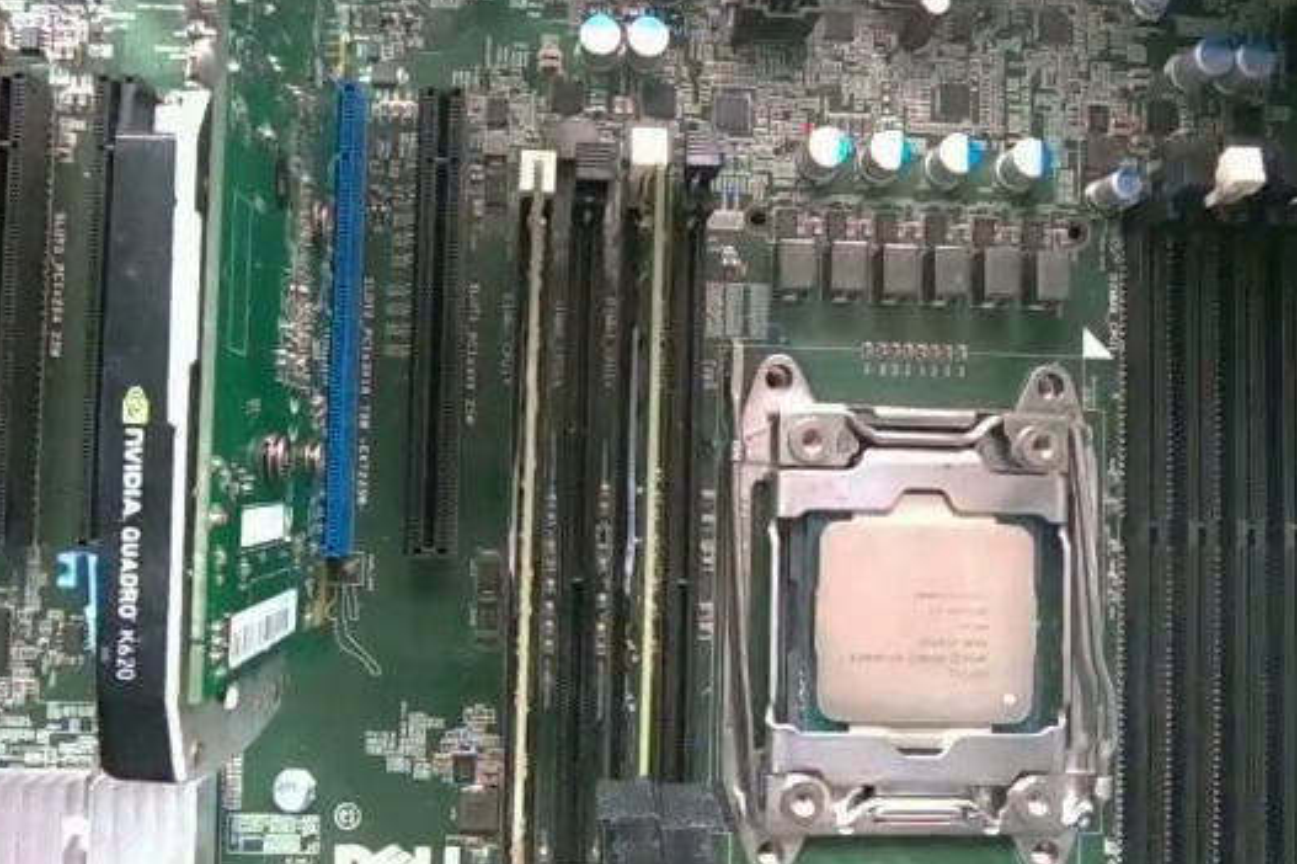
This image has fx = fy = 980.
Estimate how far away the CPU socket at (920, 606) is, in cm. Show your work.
Actual size ≈ 8.3 cm
Edges: (914, 832), (926, 409)
Size in pixels = √((926 - 914)² + (832 - 409)²) = 423 px
Depth = focal length × actual size / size in pixels = 980 × 8.3 / 423 = 19.2 cm
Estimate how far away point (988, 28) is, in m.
0.201
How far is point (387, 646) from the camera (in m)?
0.191
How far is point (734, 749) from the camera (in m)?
0.191
